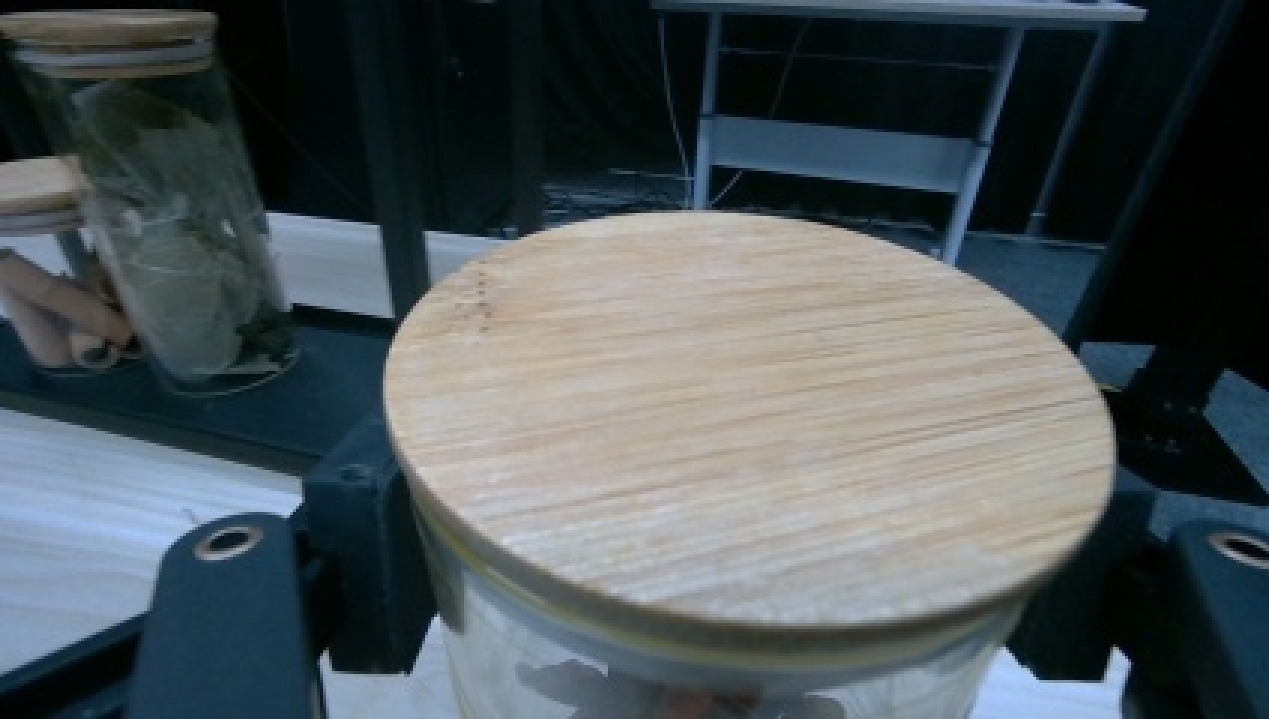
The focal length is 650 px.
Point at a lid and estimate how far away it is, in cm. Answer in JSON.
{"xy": [755, 441], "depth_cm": 6.8}
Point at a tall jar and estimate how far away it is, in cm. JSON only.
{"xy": [121, 73], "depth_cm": 22.9}
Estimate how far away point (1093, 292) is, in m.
1.111
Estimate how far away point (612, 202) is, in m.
2.260
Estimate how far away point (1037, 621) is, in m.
0.082
